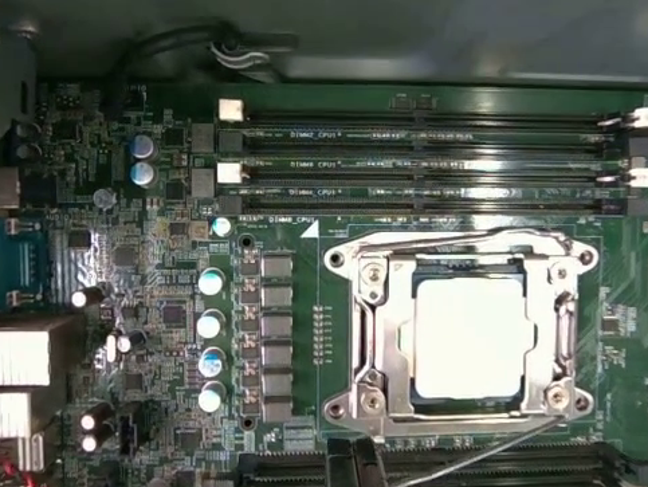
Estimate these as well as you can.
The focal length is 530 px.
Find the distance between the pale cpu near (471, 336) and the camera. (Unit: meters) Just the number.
0.188
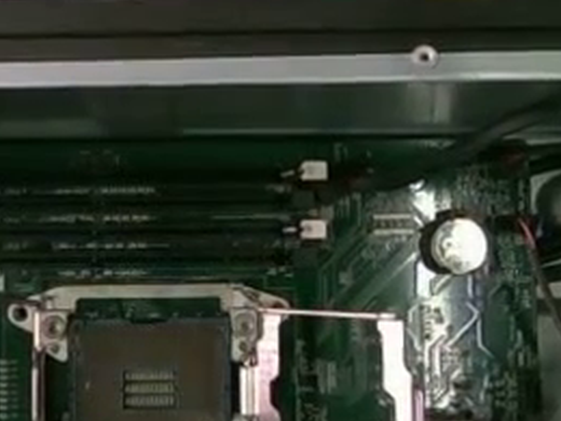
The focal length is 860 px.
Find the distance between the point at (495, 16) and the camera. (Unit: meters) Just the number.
0.178
